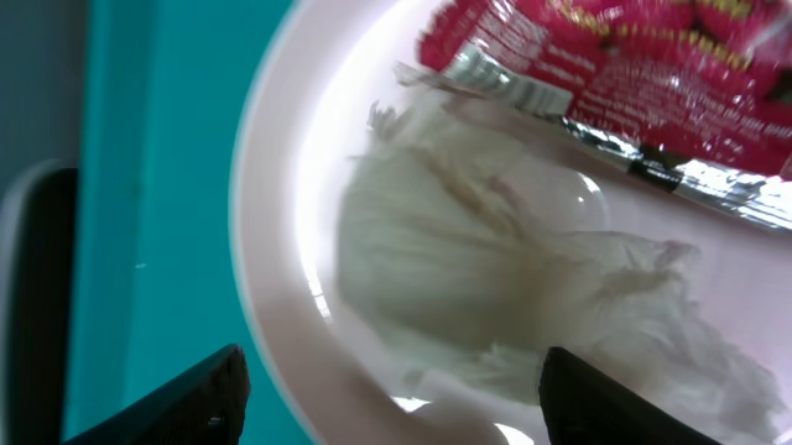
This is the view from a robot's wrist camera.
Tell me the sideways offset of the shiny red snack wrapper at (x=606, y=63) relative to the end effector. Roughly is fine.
Probably 53 millimetres to the right.
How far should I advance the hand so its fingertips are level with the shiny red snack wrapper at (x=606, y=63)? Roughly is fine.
That'd be 35 millimetres.
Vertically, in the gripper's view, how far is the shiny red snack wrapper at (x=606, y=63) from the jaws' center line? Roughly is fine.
That's 66 millimetres up, gripper frame.
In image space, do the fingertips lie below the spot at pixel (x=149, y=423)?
No.
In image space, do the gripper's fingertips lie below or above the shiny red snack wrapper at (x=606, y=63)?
In the photo, the gripper's fingertips are below the shiny red snack wrapper at (x=606, y=63).
